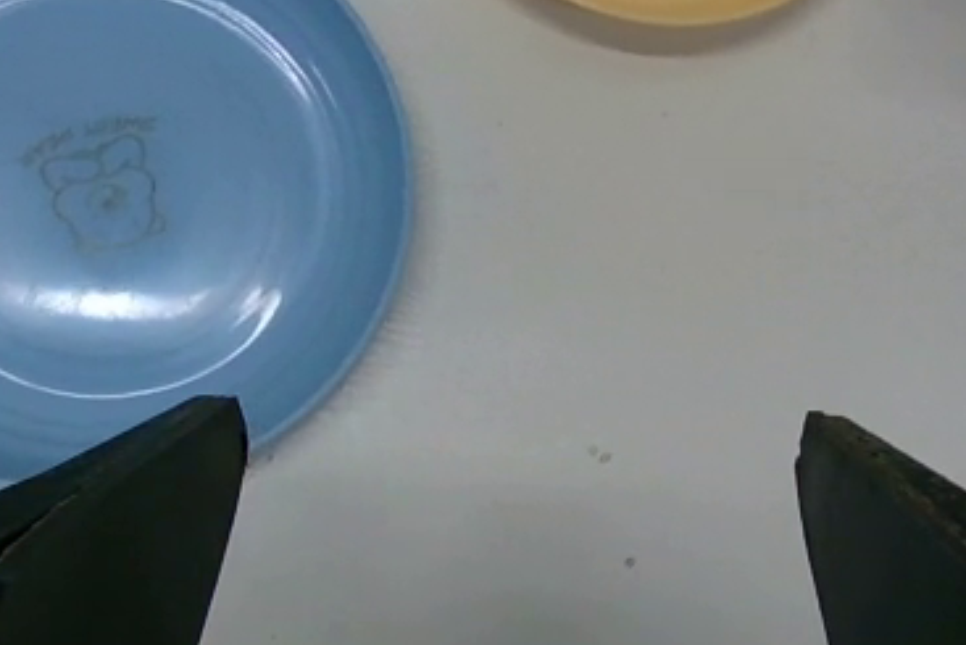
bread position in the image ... no bread in this image
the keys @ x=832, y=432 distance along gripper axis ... not in view
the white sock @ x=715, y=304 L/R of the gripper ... can't see any white sock
can see the blue plate ... yes
